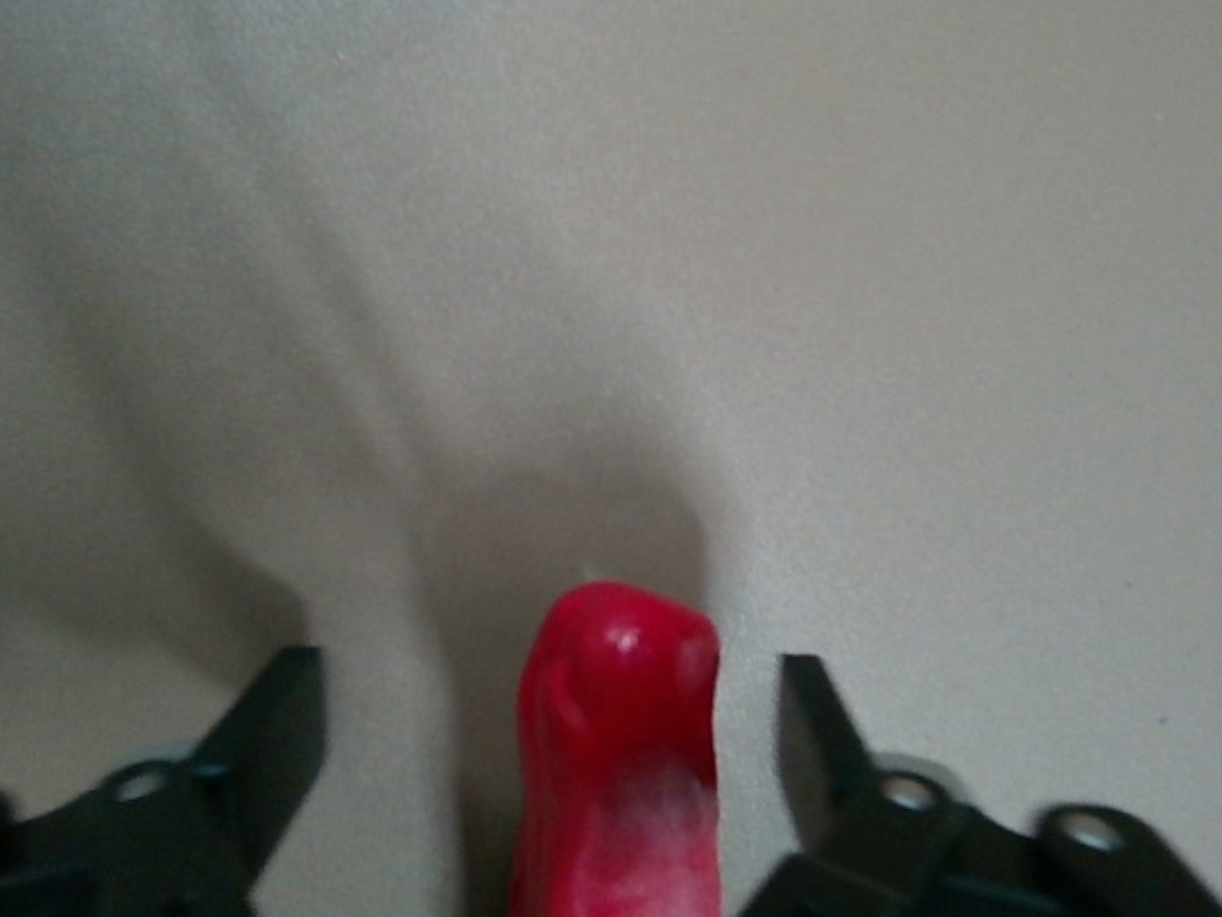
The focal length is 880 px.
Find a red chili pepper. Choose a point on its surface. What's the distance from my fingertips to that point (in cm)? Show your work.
Where the fingertips would meet: at (551, 715), depth ≈ 16.4 cm
Red chili pepper: at (616, 689), depth ≈ 11.9 cm
Ahead = object depth - fingertip depth = 11.9 - 16.4 = -4.5 cm
Right of the fingertips ≈ 1.2 cm
Down from the fingertips ≈ -2.1 cm
Distance = √(ahead² + right² + down²) = √((-4.5)² + 1.2² + (-2.1)²) = 5.1 cm
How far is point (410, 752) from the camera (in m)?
0.158
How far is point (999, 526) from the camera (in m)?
0.180
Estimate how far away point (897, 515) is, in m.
0.174
